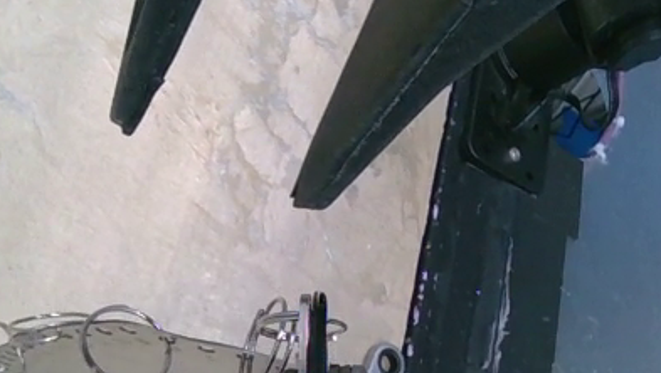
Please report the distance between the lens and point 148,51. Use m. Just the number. 0.131
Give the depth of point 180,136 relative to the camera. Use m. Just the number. 0.370
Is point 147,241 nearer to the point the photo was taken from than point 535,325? Yes
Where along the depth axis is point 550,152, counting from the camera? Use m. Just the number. 0.519
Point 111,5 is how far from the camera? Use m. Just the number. 0.373
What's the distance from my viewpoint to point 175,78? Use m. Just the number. 0.379
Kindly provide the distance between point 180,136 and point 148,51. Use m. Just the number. 0.243
